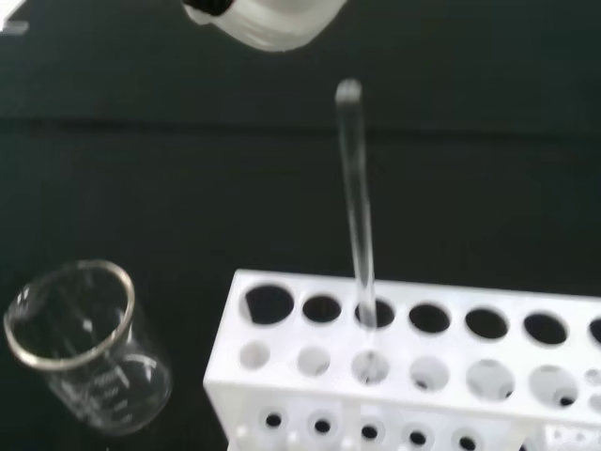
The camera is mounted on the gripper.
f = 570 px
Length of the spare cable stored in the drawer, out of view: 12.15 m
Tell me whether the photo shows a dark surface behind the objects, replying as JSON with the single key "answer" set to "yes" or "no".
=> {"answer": "yes"}
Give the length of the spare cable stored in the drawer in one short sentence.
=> The spare cable is 12.15 m long.
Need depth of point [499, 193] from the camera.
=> 47.5 cm
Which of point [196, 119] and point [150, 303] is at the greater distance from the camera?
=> point [196, 119]
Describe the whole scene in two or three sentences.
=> A white rack with rows of round holes sits at the lower right on a dark surface, with a thin, clear rod standing in one of its holes. An empty clear glass beaker is at the lower left. Part of a white object with a dark area is visible at the top edge, and the picture is slightly blurry.
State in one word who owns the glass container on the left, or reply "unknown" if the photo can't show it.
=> Unknown
